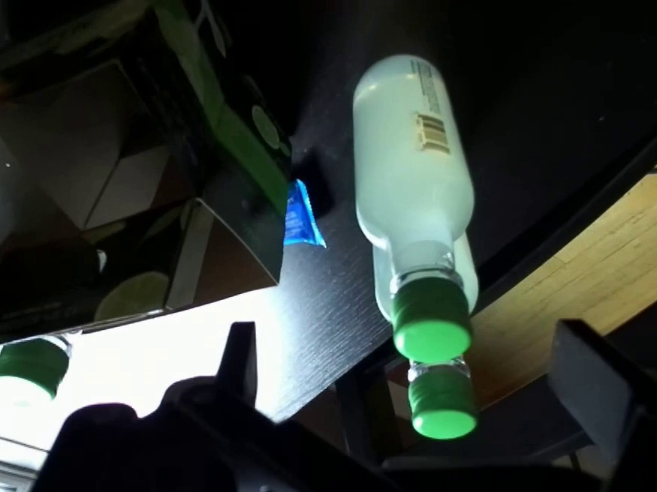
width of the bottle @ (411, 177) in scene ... 48 millimeters
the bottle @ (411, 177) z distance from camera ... 220 millimeters
